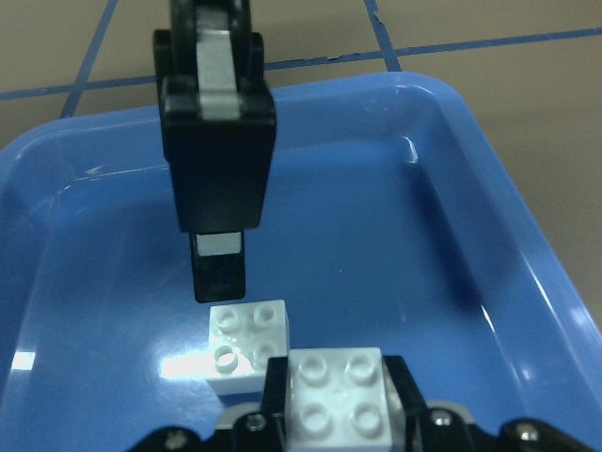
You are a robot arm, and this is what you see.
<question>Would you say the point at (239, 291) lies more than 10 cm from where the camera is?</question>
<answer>yes</answer>
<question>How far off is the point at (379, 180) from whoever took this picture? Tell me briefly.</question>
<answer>Roughly 25.1 cm from the viewpoint.</answer>
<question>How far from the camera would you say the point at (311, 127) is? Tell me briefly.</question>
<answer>Depth: 26.6 cm.</answer>
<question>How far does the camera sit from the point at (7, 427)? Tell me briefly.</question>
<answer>18.3 cm, roughly.</answer>
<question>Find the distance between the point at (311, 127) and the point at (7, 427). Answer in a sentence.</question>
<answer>My estimate is 21.2 cm.</answer>
